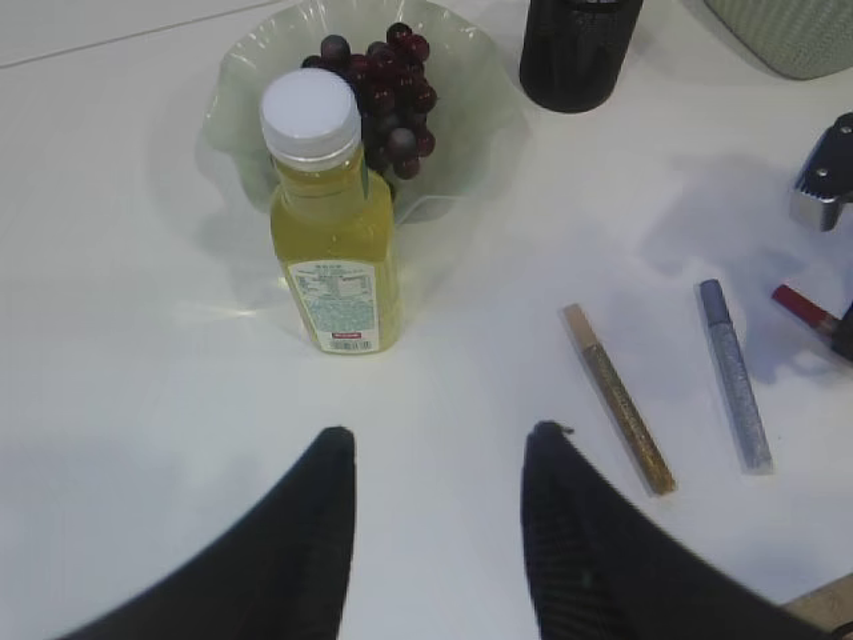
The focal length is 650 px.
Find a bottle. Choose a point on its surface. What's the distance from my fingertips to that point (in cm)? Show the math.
Where the fingertips would meet: pixel (439, 470), depth ≈ 12.0 cm
Bottle: pixel (333, 212), depth ≈ 30.5 cm
Ahead = object depth - fingertip depth = 30.5 - 12.0 = 18.5 cm
Right of the fingertips ≈ -4.6 cm
Down from the fingertips ≈ -7.2 cm
Distance = √(ahead² + right² + down²) = √(18.5² + (-4.6)² + (-7.2)²) = 20.4 cm
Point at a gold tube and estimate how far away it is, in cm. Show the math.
Pixel: (647, 454)
Edge pixels: (569, 307), (667, 492)
Apparent size = √((667 - 569)² + (492 - 307)²) = 209 px
Actual size ≈ 13.0 cm
Distance from the camera = focal length × actual size / apparent size = 650 × 13.0 / 209 = 40.4 cm
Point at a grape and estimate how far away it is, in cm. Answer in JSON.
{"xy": [407, 167], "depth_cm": 44.8}
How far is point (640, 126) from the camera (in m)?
0.522
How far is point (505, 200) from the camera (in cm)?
49.0
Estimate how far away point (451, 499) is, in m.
0.393
